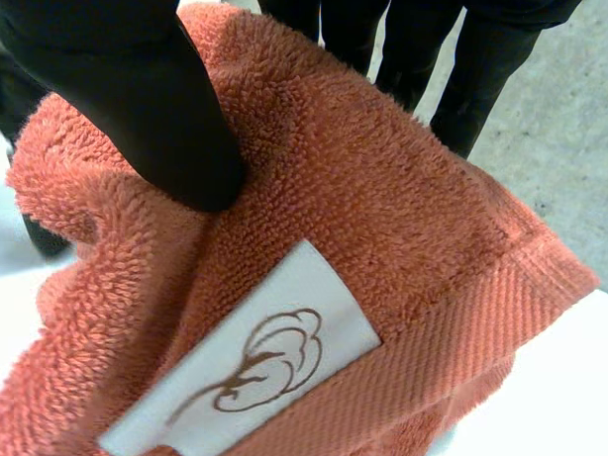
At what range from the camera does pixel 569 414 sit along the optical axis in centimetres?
34.3

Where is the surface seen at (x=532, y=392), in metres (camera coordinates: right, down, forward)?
(0.205, 0.148, 0.353)

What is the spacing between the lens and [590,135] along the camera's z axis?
567 mm

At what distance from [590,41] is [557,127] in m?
0.12

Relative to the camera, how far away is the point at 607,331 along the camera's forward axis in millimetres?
493

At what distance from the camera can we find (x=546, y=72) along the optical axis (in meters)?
0.58

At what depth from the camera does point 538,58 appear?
0.58 m

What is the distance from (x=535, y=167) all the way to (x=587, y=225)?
115mm

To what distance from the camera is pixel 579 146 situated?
1.898 ft

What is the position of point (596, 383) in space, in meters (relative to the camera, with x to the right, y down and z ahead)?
(0.290, 0.154, 0.393)

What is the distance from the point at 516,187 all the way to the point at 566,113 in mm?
128

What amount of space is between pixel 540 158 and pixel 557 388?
379 millimetres

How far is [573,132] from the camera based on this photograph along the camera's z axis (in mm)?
578

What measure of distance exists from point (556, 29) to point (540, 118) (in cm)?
12.4

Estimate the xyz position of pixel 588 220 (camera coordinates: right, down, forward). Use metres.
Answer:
(0.432, -0.012, 0.596)

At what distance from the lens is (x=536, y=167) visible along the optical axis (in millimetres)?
617

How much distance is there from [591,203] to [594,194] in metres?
0.01

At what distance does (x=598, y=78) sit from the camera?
546mm
